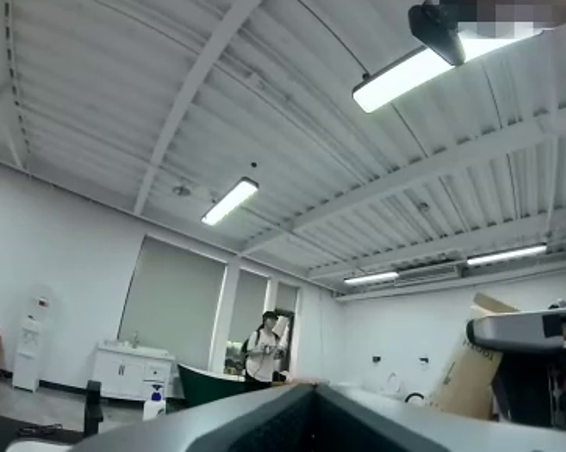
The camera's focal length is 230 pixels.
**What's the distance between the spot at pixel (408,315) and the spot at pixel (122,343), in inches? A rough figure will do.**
It comes to 208 inches.

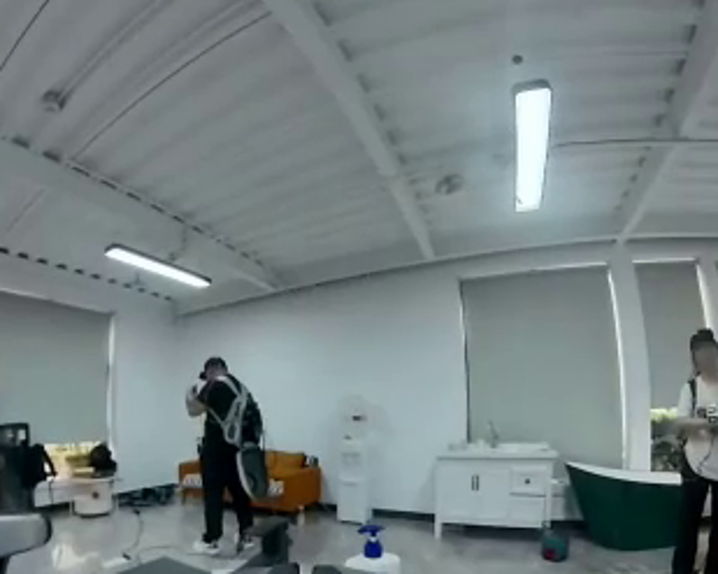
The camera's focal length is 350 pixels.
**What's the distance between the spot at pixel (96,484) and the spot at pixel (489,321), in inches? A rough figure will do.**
It comes to 182 inches.

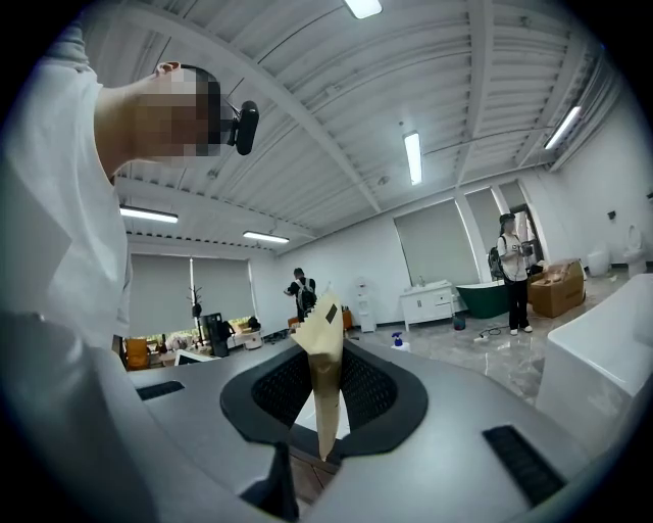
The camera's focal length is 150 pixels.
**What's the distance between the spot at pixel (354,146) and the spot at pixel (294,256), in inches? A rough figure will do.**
It comes to 148 inches.

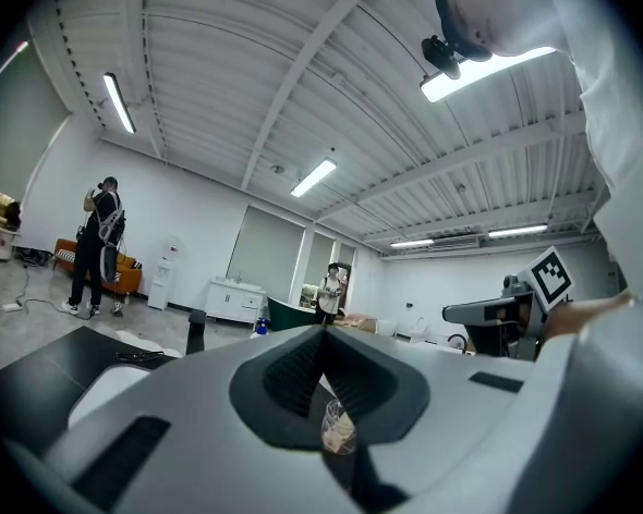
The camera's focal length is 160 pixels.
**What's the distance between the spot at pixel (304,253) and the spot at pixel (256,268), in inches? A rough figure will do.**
It comes to 49 inches.

